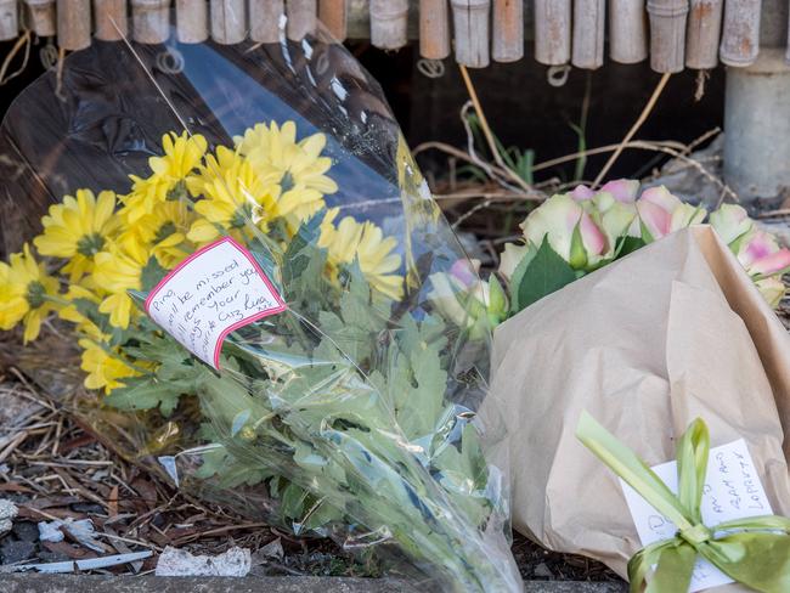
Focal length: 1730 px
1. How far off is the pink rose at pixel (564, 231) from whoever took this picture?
In this image, the depth of the pink rose at pixel (564, 231) is roughly 126cm.
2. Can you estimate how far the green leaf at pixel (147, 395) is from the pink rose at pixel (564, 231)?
The pink rose at pixel (564, 231) and the green leaf at pixel (147, 395) sit about 33cm from each other.
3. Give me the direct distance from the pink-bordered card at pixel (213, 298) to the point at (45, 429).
Going straight from the pink-bordered card at pixel (213, 298) to the point at (45, 429) covers 40cm.
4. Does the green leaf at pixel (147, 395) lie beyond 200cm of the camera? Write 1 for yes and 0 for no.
0
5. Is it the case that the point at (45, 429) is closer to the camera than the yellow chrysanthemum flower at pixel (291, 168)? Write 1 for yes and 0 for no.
0
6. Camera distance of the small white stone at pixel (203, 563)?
From where the picture was taken, the small white stone at pixel (203, 563) is about 126cm away.
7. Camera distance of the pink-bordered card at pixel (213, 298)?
Along the camera's viewing axis, the pink-bordered card at pixel (213, 298) is 113cm out.
